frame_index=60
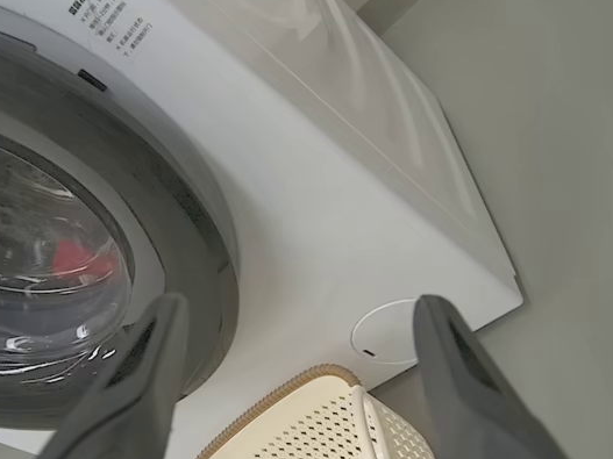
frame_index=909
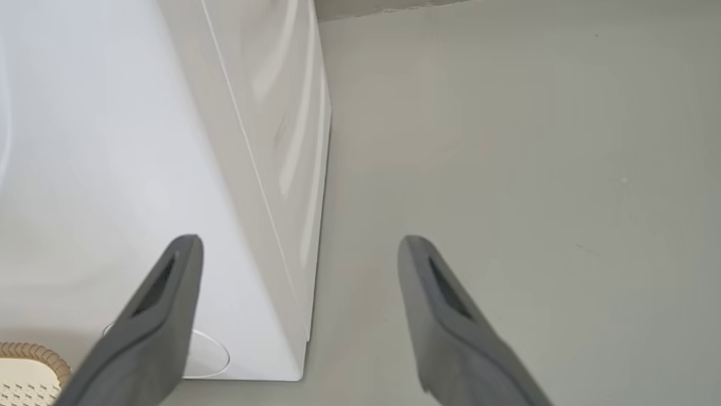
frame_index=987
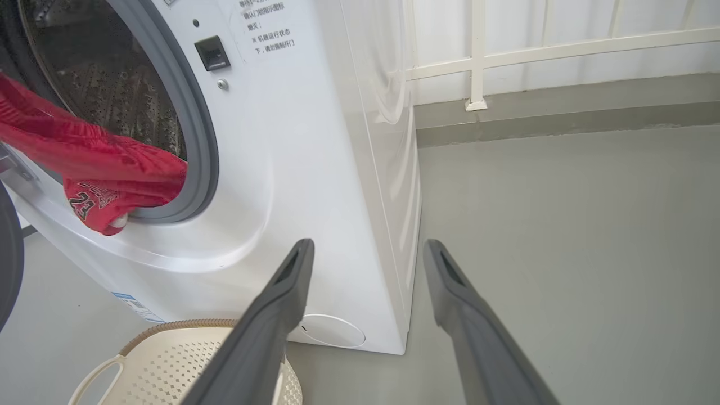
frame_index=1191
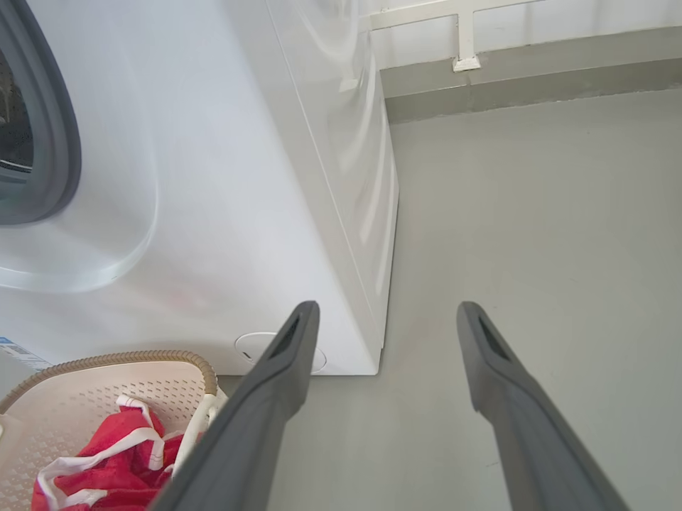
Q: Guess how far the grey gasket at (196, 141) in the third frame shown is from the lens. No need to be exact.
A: Roughly 259mm.
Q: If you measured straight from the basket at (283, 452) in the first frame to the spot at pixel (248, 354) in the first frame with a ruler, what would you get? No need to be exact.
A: Roughly 131mm.
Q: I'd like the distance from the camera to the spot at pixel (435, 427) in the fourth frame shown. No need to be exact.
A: Roughly 381mm.
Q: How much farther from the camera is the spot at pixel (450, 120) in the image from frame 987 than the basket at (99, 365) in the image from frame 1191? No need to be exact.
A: 515mm.
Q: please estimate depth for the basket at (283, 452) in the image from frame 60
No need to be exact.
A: Roughly 639mm.
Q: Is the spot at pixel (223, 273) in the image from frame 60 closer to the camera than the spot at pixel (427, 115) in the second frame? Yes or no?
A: Yes.
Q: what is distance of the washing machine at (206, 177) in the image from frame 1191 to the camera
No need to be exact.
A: Roughly 239mm.
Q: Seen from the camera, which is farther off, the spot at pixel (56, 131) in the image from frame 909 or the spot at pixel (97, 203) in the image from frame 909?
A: The spot at pixel (97, 203) in the image from frame 909.
